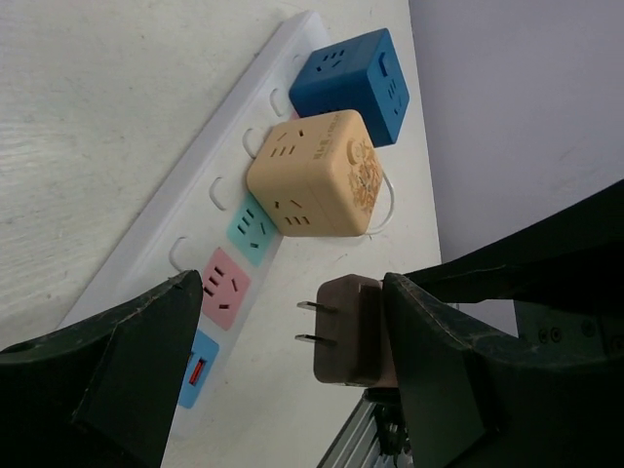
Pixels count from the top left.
Prompt: With image rows numbered from the top starting at zero, is the row number of the blue cube at (354, 73) smaller than that of the smooth beige cube at (315, 175)?
Response: Yes

Prompt: An instruction says 'move ___ from the plug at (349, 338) to reach the power strip' in the camera's view. Which word would make it wrong, right or left?
Response: Right

Prompt: After exchanging the two side halves of this picture, would the right half contain the power strip?
Response: Yes

Prompt: If the camera faces along -z, as in OpenGL, which would have the smaller z coordinate, the blue cube at (354, 73) or the plug?
Response: The blue cube

Prompt: If a radar at the camera scanned the scene, which of the blue cube at (354, 73) or the plug would give the longer echo delay?
Response: The blue cube

